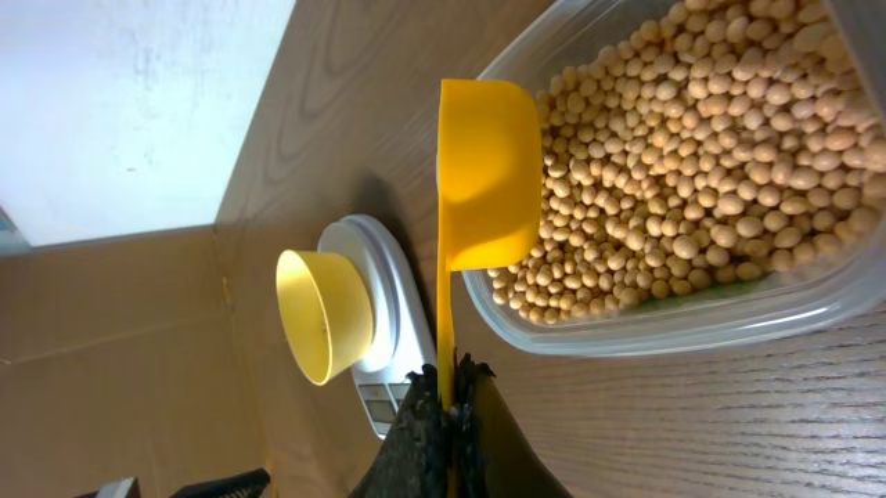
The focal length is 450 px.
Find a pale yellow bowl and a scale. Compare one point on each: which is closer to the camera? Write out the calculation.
Pale yellow bowl: pixel (321, 289), depth ≈ 34.5 cm
Scale: pixel (355, 237), depth ≈ 38.4 cm
Comparison: 34.5 < 38.4
Closer: pale yellow bowl
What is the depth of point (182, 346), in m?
1.016
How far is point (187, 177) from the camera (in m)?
0.836
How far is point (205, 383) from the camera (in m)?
1.017
